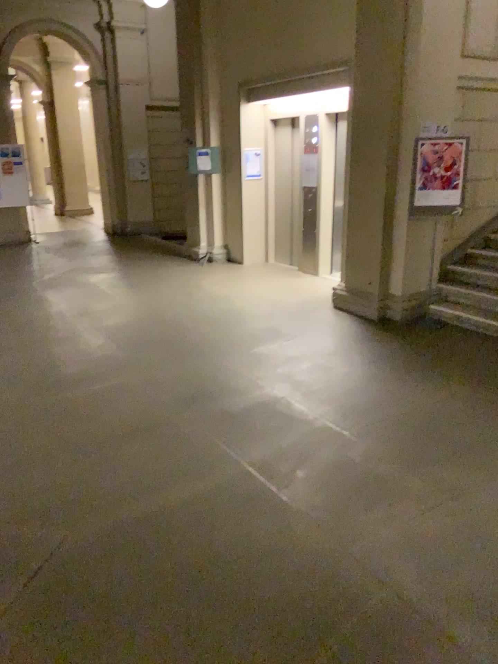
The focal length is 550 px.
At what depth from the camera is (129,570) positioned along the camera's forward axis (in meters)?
2.37

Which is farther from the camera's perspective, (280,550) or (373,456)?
(373,456)

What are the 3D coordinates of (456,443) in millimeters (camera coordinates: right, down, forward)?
(1285, 732, 3385)

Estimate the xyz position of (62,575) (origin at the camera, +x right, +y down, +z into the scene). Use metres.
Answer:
(-0.79, 1.07, 2.35)

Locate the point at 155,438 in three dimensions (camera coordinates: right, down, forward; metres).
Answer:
(-0.59, 0.72, 3.49)

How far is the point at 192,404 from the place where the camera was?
396 cm

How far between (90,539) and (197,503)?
21.4 inches

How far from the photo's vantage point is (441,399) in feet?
13.1

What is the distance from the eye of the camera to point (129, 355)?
4.91 metres

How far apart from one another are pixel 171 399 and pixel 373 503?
69.4 inches

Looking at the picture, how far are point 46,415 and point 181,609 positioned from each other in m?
2.07

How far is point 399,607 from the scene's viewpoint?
85.2 inches

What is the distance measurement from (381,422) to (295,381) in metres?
0.87

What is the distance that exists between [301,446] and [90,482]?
125cm

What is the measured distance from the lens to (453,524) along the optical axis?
8.66ft

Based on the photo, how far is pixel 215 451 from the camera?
131 inches

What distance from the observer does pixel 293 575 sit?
232 centimetres

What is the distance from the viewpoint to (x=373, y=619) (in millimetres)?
2107

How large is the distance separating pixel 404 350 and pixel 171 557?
125 inches
